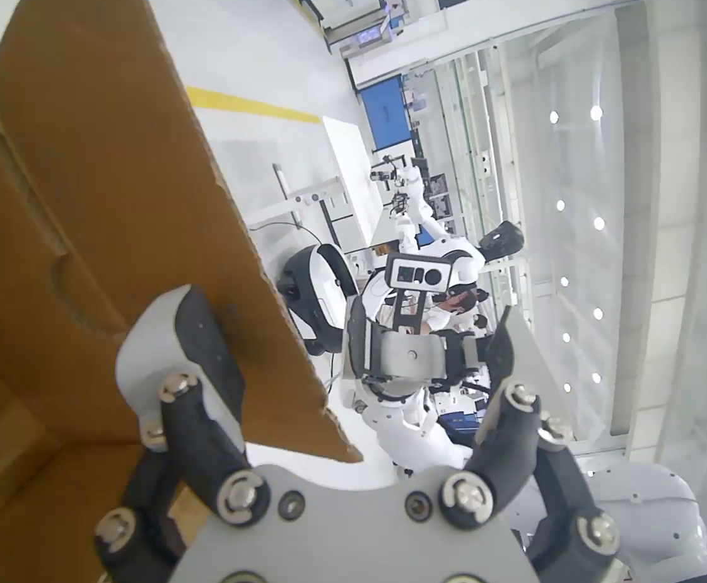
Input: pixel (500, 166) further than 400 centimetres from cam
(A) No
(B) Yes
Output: (B) Yes
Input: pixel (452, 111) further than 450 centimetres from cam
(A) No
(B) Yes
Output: (B) Yes
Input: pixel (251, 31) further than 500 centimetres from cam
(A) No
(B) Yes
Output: (A) No
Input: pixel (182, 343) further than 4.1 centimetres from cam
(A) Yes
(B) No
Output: (A) Yes
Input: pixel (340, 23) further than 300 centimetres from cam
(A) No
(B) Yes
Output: (B) Yes
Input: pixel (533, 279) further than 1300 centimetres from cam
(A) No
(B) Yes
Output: (A) No
